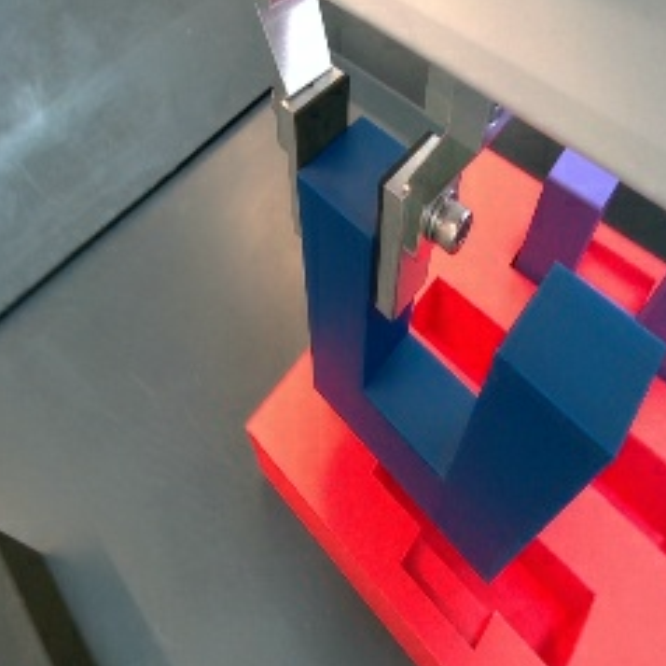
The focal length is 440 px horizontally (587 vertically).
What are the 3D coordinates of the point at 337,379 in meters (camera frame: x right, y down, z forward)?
(0.002, 0.015, 0.189)

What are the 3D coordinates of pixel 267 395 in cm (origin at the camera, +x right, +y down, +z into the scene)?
(-4.5, 3.3, 30.0)

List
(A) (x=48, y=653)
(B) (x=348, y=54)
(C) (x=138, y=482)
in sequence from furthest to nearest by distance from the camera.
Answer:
(B) (x=348, y=54) → (C) (x=138, y=482) → (A) (x=48, y=653)

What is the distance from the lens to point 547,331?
109mm

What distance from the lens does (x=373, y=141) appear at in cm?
14.1

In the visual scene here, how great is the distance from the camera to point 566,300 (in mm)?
112

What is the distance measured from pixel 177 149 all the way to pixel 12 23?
133 millimetres

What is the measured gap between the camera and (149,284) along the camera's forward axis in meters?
0.344

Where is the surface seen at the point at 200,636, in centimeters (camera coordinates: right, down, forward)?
(-7.4, 12.6, 23.9)

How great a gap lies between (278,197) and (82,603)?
0.263 meters

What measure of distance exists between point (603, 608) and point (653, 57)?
0.195m

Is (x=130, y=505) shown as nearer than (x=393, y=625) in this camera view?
No

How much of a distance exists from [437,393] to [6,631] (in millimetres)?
254

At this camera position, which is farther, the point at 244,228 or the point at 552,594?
the point at 244,228

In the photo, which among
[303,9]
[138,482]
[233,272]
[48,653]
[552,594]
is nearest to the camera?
[303,9]

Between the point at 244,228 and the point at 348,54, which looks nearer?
the point at 244,228

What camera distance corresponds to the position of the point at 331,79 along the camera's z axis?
13.2cm

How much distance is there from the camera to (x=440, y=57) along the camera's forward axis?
3.10 inches

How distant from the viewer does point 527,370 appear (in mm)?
103

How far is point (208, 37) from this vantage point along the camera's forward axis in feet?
1.347

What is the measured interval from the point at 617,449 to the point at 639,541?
145 mm

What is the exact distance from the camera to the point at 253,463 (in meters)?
0.280

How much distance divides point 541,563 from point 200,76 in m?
0.398
